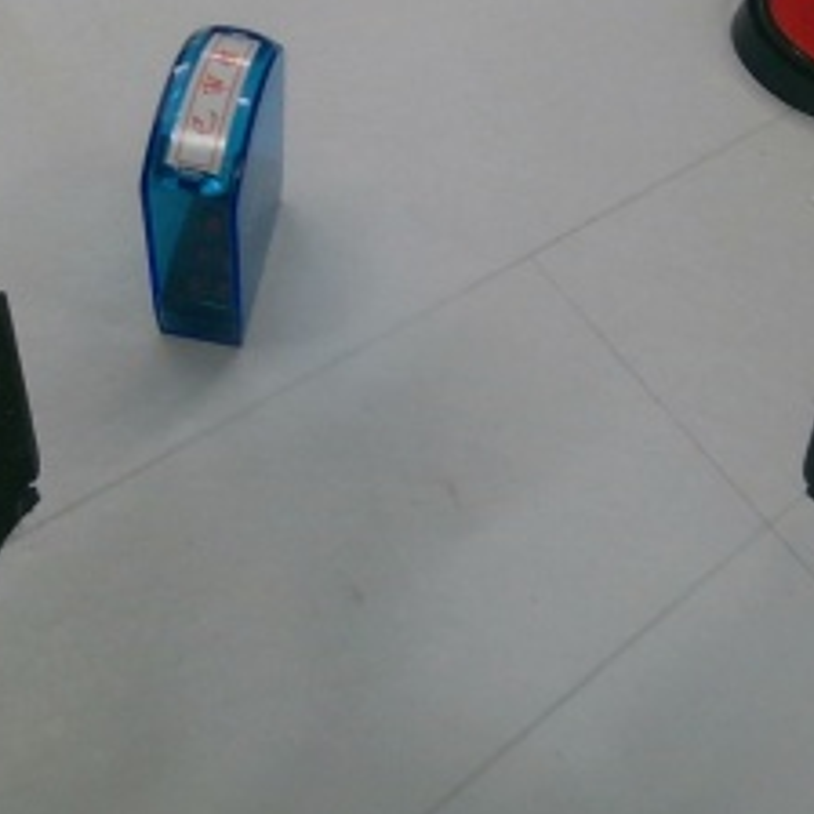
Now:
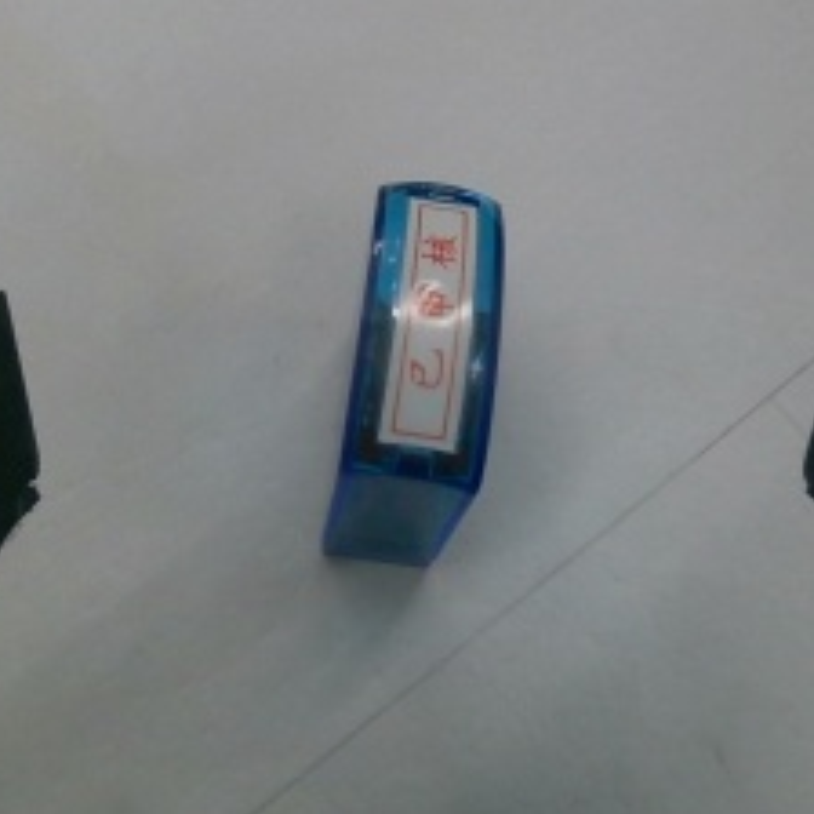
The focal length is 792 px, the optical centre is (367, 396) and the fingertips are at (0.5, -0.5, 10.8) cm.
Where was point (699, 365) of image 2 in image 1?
[477, 230]
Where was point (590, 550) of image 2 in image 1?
[371, 347]
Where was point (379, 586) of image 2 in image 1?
[200, 359]
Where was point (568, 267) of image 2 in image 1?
[382, 158]
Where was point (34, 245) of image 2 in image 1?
out of view
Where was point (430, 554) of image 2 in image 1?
[240, 328]
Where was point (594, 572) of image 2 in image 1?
[371, 363]
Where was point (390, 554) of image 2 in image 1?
[207, 329]
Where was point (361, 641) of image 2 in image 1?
[181, 394]
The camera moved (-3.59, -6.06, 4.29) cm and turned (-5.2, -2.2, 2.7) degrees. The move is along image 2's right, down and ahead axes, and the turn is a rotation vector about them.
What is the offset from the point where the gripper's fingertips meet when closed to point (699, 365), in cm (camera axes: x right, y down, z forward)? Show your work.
In image 1: (477, 230)
Lens distortion: small
Without the rotation = (477, 230) rotated by (5.2, 2.2, -2.7) degrees = (501, 146)
Disparity in y = 146 - 365 = -219 px
Pixels from centre = 146 - 396 = -250 px
Depth = (focal length * move down - pixels from centre * move ahead) / disparity = (792 * (-6.06) - (-250) * 4.29) / (-219) = (-4799.52 - (-1072.5)) / (-219) = -3727.02 / (-219) = 17.0 cm
Right of the camera = (x - centre x) * depth / focal length = (699 - 367) * 17.0 / 792 = 7.1 cm
Down from the camera = (y - centre y) * depth / focal length = (365 - 396) * 17.0 / 792 = -0.7 cm
From the fingertips = (right, down, depth) - fingertips = (7.1, -0.7, 17.0) - (0.5, -0.5, 10.8) = (6.6, -0.2, 6.2) cm
Is that point where the fingertips would close? no
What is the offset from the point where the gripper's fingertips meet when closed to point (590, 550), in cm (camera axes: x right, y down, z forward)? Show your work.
In image 1: (371, 347)
Lens distortion: small
Without the rotation = (371, 347) rotated by (5.2, 2.2, -2.7) degrees = (398, 273)
Disparity in y = 273 - 550 = -277 px
Pixels from centre = 273 - 396 = -123 px
Depth = (focal length * move down - pixels from centre * move ahead) / disparity = (792 * (-6.06) - (-123) * 4.29) / (-277) = (-4799.52 - (-527.67)) / (-277) = -4271.85 / (-277) = 15.4 cm
Right of the camera = (x - centre x) * depth / focal length = (590 - 367) * 15.4 / 792 = 4.3 cm
Down from the camera = (y - centre y) * depth / focal length = (550 - 396) * 15.4 / 792 = 3.0 cm
From the fingertips = (right, down, depth) - fingertips = (4.3, 3.0, 15.4) - (0.5, -0.5, 10.8) = (3.8, 3.5, 4.6) cm
Is that point where the fingertips would close? no
